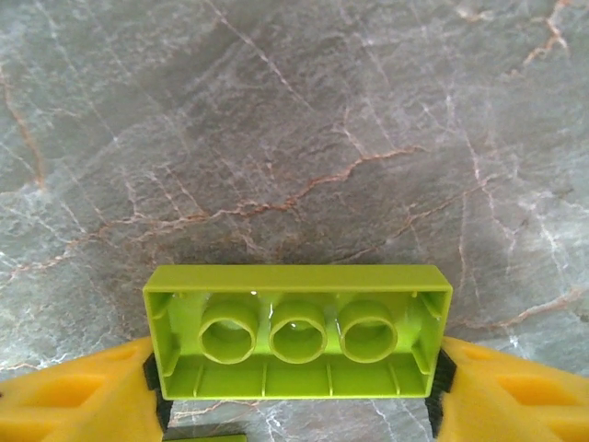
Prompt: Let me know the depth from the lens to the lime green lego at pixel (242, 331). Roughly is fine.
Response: 3 inches.

